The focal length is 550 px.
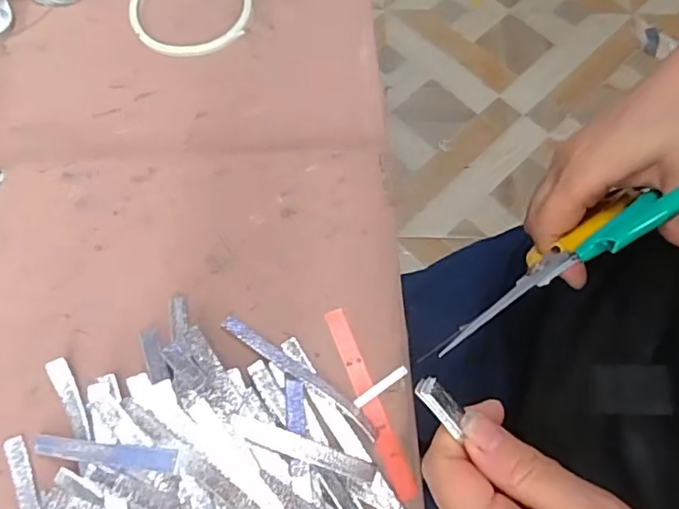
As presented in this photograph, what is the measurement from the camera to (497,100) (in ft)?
4.114

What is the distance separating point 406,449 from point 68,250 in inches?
8.47

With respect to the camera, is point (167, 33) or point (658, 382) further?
point (167, 33)

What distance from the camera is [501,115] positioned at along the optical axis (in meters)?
1.240

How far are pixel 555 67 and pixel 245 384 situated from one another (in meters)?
1.272

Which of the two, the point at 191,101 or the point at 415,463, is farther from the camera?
the point at 191,101

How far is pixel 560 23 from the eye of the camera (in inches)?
53.19

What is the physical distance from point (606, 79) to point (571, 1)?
24.6 centimetres

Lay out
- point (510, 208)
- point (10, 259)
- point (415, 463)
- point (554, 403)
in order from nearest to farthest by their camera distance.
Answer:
1. point (415, 463)
2. point (10, 259)
3. point (554, 403)
4. point (510, 208)

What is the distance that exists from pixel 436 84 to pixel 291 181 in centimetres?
102.5

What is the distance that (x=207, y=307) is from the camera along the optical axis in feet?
0.982

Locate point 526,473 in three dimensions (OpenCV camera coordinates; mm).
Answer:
(72, 85, 212)

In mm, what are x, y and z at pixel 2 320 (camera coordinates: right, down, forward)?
(-182, 36, 292)

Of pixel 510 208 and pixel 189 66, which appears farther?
pixel 510 208

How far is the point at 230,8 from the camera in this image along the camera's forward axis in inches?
16.19

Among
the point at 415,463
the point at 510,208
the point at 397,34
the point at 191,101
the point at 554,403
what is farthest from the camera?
the point at 397,34

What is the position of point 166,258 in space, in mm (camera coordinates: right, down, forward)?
(-99, 2, 309)

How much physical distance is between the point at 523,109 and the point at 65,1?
106.1 cm

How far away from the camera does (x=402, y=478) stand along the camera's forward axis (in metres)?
0.269

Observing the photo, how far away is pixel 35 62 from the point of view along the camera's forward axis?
388 mm

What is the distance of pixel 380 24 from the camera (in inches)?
51.21

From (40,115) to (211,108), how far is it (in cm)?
11.4

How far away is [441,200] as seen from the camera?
1.153m
